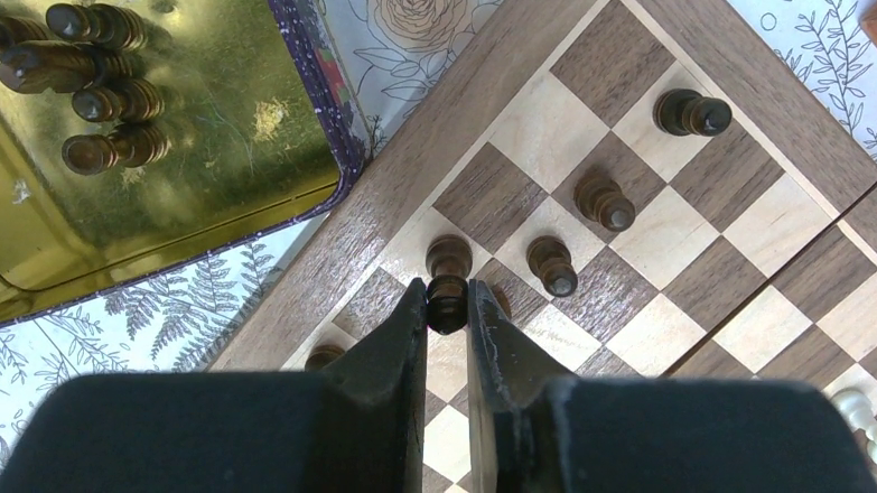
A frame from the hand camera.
From the fingertips, the nearer of the gold tray @ (73, 232) and the small dark brown wooden chessman @ (690, 114) is the small dark brown wooden chessman.
The separation between the fingertips and the board @ (532, 118) measures 6.5 centimeters.
